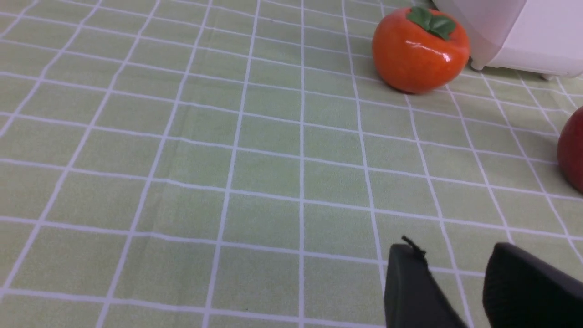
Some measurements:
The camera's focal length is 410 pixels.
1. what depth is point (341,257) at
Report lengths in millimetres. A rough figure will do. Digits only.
246
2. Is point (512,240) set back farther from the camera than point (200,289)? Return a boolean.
True
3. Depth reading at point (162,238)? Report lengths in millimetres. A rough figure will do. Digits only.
231
